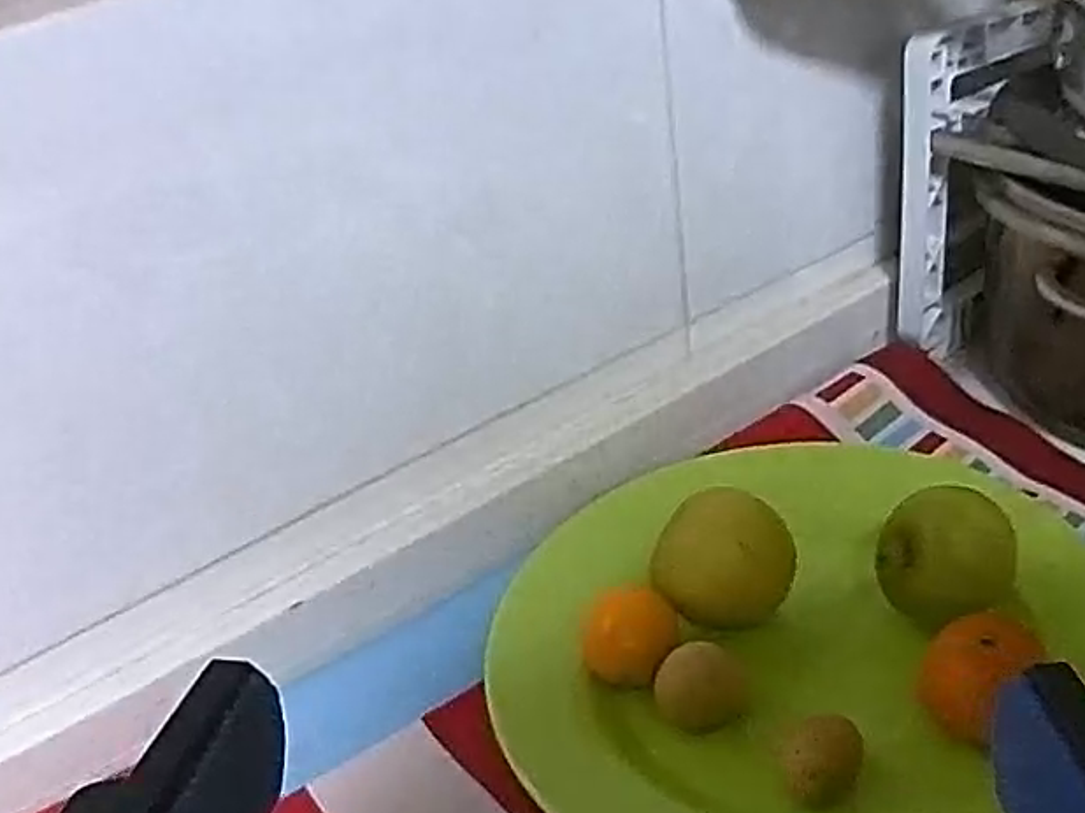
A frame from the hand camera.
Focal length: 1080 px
### What width must the gripper clear to close on the large yellow-green fruit seen at <722, 562>? (in inches) Leave out the unit.
1.9

### How far from the large yellow-green fruit seen at <722, 562> is the green plate seen at <673, 808>? (in inches) Leave out the unit.
3.4

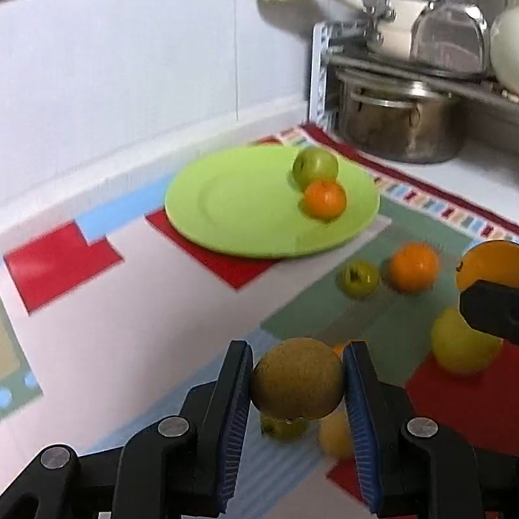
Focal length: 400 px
### What width must the gripper clear to close on the small orange fruit seen at <325, 201>? (in inches) Leave out the unit.
1.7

### How far from the small orange fruit seen at <325, 201> is the green apple seen at <314, 162>? (in inches) Leave out the unit.
2.2

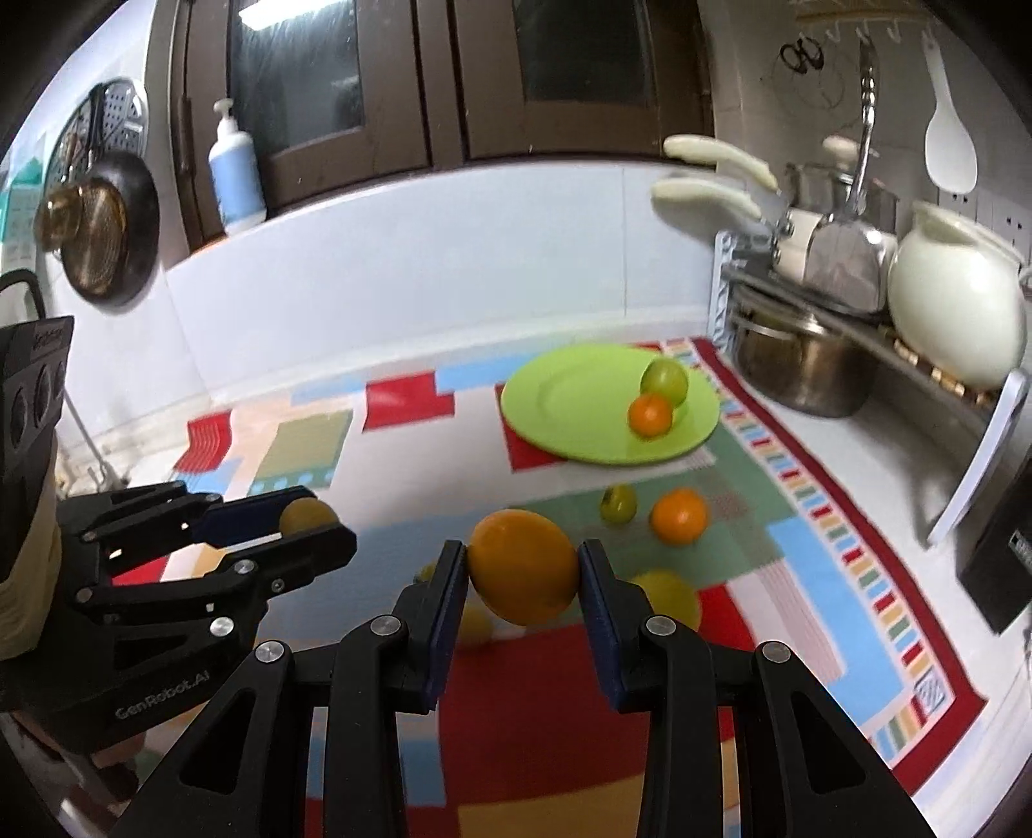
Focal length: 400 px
### How far from the lime-green plate seen at <567, 403> is the green apple seen at <664, 376>? (in inches) Leave out the unit.
4.1

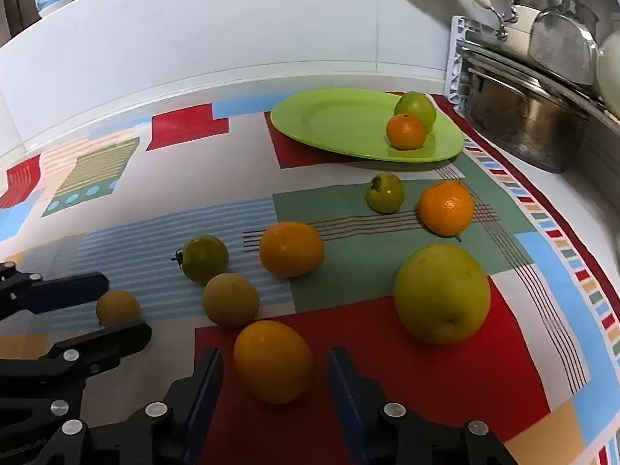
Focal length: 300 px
### How far from the lime-green plate seen at <346, 120> is the orange seen at <290, 246>? (in inches) Leave out the unit.
9.3

